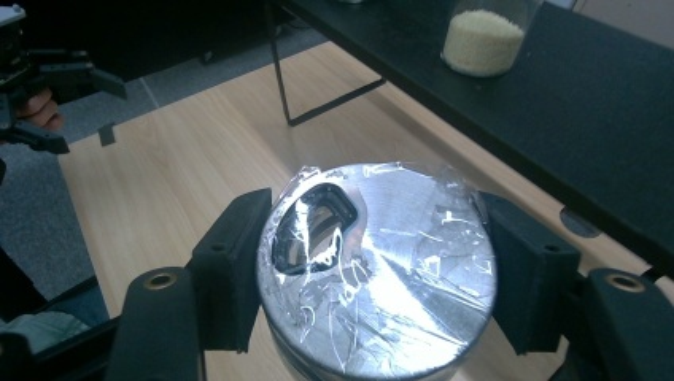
**How much further from the lens than point [657, 92] is point [70, 211] in millimetres? No need to be exact. Don't use digits.**
One thousand thirty-two millimetres

**How much further from the lens than point [495, 126] is point [53, 121] in millimetres? No need to be exact. Don't use digits.**
One hundred ninety-eight millimetres

**Where along the depth axis is point [77, 318], counting from the camera in millimetres? No need to be exact. Don't use digits.**
Four hundred ninety millimetres

**Depth estimate for point [449, 226], please. Give it in millimetres. No need to be exact. Don't use digits.**
Eighty-three millimetres

**depth of point [325, 143]
Give it in millimetres. No need to be exact. Don't use digits.**
Six hundred twenty-eight millimetres

**If you stretched a string from point [77, 318] straight to point [53, 121], how long would it be in millimetres? No need to be exact. Don't use digits.**
Two hundred seventy-seven millimetres

**What distance is there between point [449, 226] and point [657, 92] in millimetres? No need to be exact. Don't use digits.**
Three hundred seventeen millimetres

**How much distance lies between point [325, 143] and point [70, 211], point to point in millimetres? No need to be exact. Don't use digits.**
One thousand two hundred seventeen millimetres

